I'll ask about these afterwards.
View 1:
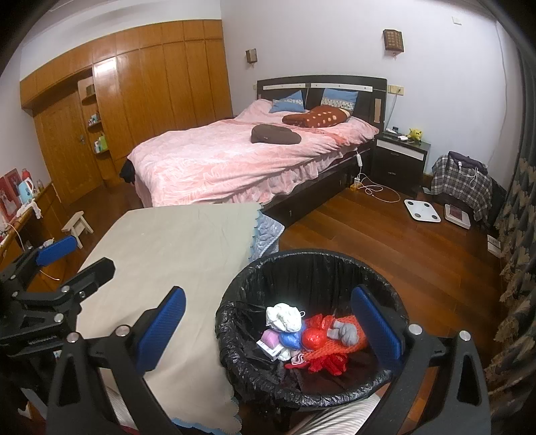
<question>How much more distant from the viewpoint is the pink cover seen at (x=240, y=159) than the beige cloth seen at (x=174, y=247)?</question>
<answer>0.479 meters</answer>
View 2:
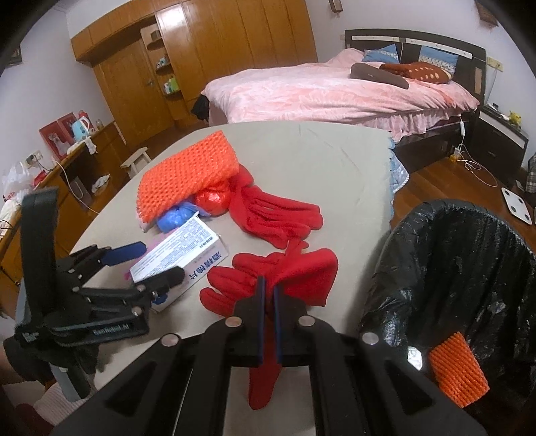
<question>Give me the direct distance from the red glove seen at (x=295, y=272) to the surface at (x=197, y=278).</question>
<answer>0.122 meters</answer>
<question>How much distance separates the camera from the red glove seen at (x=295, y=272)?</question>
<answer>0.119 meters</answer>
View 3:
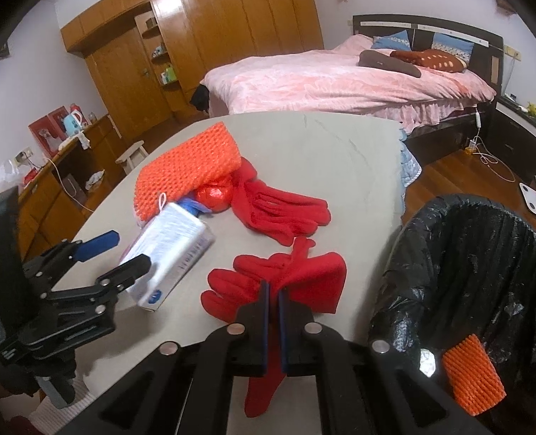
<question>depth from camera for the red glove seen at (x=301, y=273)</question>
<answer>0.115 meters</answer>
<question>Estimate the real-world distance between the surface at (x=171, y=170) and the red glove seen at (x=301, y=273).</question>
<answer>0.219 meters</answer>
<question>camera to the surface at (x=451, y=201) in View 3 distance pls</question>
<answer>0.167 meters</answer>
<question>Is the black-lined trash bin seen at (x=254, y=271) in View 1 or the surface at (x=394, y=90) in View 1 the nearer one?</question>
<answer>the black-lined trash bin seen at (x=254, y=271) in View 1</answer>
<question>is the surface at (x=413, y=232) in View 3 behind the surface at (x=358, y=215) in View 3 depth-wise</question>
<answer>no</answer>
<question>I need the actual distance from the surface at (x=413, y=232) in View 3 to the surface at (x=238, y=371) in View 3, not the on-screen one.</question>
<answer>0.161 meters</answer>
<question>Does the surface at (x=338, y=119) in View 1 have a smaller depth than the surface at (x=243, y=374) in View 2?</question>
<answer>no</answer>
